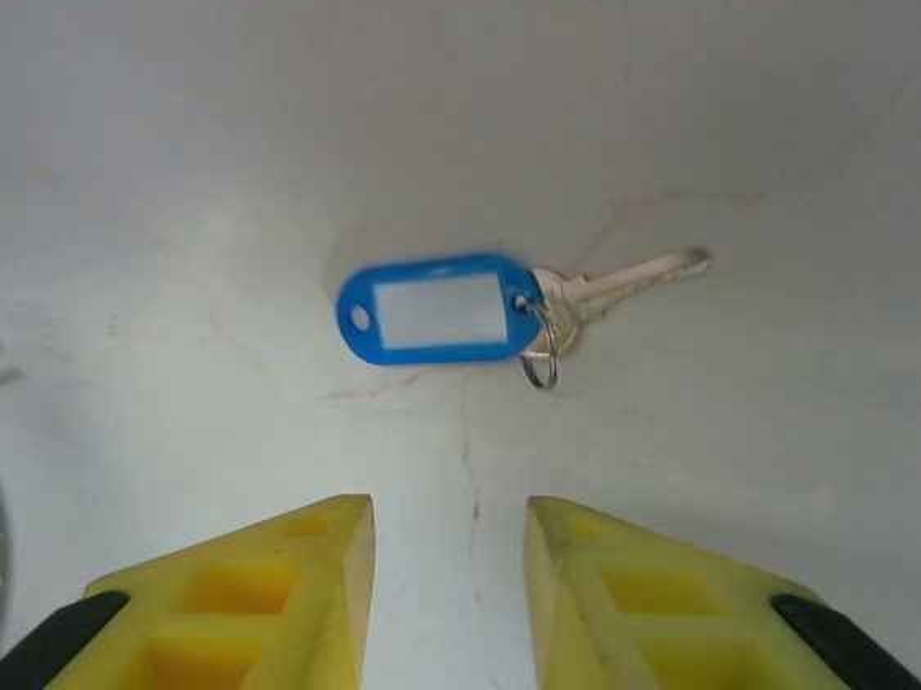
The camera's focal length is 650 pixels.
If the blue tag seen at <439, 306> slides left in the image, does the sideways gap between it and the silver key seen at <625, 280> get smaller?
no

Placing a thin print of this photo face up on a lightbox and looking down, which side would the silver key seen at <625, 280> appear on: right or left?
right

